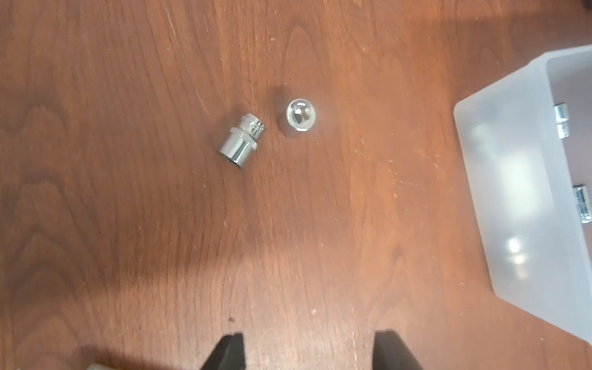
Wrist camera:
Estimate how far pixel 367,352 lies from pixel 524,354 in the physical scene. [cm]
Roughly 12.6 cm in a straight line.

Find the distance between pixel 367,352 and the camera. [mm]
Around 203 mm.

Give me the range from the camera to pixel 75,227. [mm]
Maybe 164 mm.

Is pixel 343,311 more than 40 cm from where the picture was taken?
Nope.

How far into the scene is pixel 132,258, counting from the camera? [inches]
Maybe 6.7 in.

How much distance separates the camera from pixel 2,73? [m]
It's about 0.157 m away.

